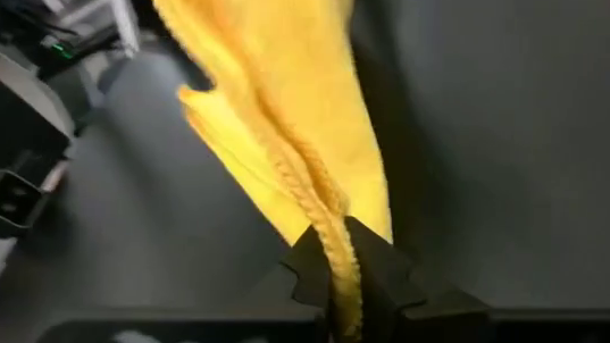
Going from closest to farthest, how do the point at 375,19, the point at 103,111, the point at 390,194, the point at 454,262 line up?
the point at 454,262 → the point at 390,194 → the point at 375,19 → the point at 103,111

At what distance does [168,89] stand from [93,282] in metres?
0.23

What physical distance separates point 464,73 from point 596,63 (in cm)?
6.5

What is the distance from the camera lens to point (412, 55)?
10.31 inches

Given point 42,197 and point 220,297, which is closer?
point 220,297

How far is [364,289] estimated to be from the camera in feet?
0.25

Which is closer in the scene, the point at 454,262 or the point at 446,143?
the point at 454,262

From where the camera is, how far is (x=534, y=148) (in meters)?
0.18

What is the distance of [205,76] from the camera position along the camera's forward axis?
0.39m

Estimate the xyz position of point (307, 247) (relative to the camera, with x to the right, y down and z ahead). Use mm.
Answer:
(0, 17, 82)

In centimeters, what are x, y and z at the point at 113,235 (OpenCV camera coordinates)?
(-14.2, 4.8, 26.8)

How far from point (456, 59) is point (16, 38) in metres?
0.75

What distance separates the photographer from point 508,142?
0.18 m

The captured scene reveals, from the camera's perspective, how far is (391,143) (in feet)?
0.71

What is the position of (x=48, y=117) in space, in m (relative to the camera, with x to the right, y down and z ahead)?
(-1.834, -0.386, 2.559)

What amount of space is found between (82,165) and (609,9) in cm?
43.8

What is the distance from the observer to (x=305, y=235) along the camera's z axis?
90 mm

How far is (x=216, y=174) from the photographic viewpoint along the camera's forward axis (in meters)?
0.27

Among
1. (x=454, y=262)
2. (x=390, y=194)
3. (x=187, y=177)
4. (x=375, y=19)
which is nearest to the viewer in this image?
(x=454, y=262)

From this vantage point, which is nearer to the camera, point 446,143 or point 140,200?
point 446,143

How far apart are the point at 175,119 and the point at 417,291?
326mm

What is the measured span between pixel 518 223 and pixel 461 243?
0.02m

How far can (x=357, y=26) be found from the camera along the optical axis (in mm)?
322
